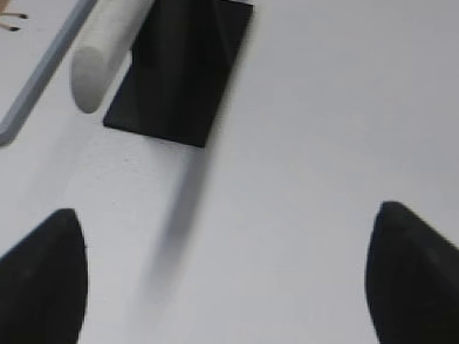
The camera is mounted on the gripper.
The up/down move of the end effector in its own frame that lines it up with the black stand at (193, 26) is 2.9cm down.
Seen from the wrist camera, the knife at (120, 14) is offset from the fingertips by 5.1cm left.
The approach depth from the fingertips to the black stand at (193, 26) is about 31.1cm.
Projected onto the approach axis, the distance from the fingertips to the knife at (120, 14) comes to 18.3cm.
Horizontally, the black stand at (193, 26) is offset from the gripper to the left.
